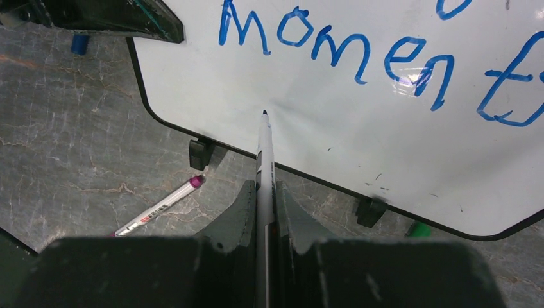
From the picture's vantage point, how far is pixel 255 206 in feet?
0.344

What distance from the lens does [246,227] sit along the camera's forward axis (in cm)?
8.5

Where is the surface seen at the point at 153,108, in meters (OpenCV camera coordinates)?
(-0.099, -0.040, 0.234)

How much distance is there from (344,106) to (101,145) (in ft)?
0.781

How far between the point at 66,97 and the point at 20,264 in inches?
7.09

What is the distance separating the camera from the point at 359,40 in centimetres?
14.1

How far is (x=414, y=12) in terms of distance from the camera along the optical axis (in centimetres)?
12.4

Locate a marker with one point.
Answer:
[263,147]

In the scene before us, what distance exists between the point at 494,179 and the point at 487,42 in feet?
0.298

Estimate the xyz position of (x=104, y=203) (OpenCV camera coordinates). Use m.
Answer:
(-0.166, 0.048, 0.276)

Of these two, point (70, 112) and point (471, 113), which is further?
point (70, 112)

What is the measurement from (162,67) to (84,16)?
0.176ft

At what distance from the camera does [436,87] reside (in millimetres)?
144

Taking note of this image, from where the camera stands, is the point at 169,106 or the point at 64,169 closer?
the point at 169,106

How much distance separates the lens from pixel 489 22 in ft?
0.385

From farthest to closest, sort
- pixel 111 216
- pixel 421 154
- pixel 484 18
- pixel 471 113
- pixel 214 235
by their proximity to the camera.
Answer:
pixel 111 216
pixel 421 154
pixel 471 113
pixel 484 18
pixel 214 235

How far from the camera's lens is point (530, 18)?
112mm

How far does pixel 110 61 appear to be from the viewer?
27.0 cm
